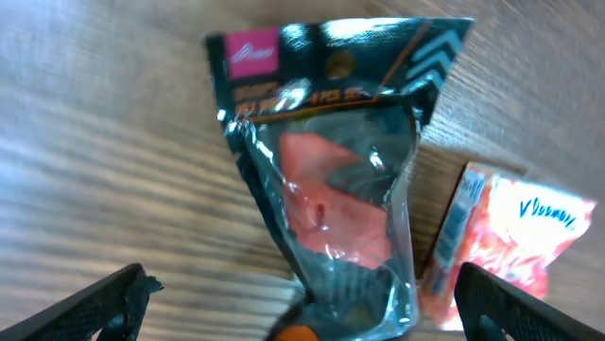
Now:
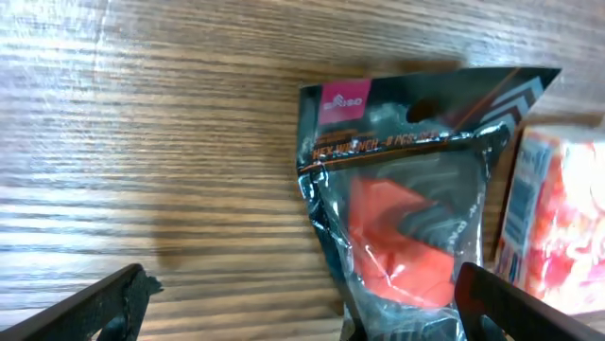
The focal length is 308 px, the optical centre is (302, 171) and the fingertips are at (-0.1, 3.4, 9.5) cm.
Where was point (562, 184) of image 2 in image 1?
[488, 210]
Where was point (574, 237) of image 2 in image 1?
[489, 257]
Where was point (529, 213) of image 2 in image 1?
[459, 233]
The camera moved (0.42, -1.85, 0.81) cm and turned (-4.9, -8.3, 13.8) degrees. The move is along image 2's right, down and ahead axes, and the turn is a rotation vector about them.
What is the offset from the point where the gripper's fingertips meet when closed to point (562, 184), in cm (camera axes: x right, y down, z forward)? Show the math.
Match in image 1: (488, 210)
Lens distortion: small
Without the rotation = (488, 210) rotated by (4.9, 8.3, -13.8) degrees = (556, 130)
Disparity in y = 130 − 184 = -54 px
Pixels from centre = 130 − 171 = -41 px
Depth = (focal length × move down − pixels from centre × move ahead) ÷ disparity = (308 × (-1.85) − (-41) × 0.81) ÷ (-54) = (-569.8 − (-33.21)) ÷ (-54) = -536.59 ÷ (-54) = 9.9 cm
Right of the camera = (x − centre x) × depth ÷ focal length = (562 − 302) × 9.9 ÷ 308 = 8.4 cm
Down from the camera = (y − centre y) × depth ÷ focal length = (184 − 171) × 9.9 ÷ 308 = 0.4 cm
Offset = (right, down, depth) − fingertips = (8.4, 0.4, 9.9) − (-0.1, 3.4, 9.5) = (8.5, -3.0, 0.4) cm
Is that point where the fingertips would close? no
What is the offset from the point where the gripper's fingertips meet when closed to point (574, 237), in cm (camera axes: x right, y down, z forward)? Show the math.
Match in image 1: (489, 257)
Lens distortion: small
Without the rotation = (489, 257) rotated by (4.9, 8.3, -13.8) degrees = (567, 181)
Disparity in y = 181 − 237 = -56 px
Pixels from centre = 181 − 171 = 10 px
Depth = (focal length × move down − pixels from centre × move ahead) ÷ disparity = (308 × (-1.85) − 10 × 0.81) ÷ (-56) = (-569.8 − 8.1) ÷ (-56) = -577.9 ÷ (-56) = 10.3 cm
Right of the camera = (x − centre x) × depth ÷ focal length = (574 − 302) × 10.3 ÷ 308 = 9.1 cm
Down from the camera = (y − centre y) × depth ÷ focal length = (237 − 171) × 10.3 ÷ 308 = 2.2 cm
Offset = (right, down, depth) − fingertips = (9.1, 2.2, 10.3) − (-0.1, 3.4, 9.5) = (9.2, -1.2, 0.8) cm
Is that point where the fingertips would close? no
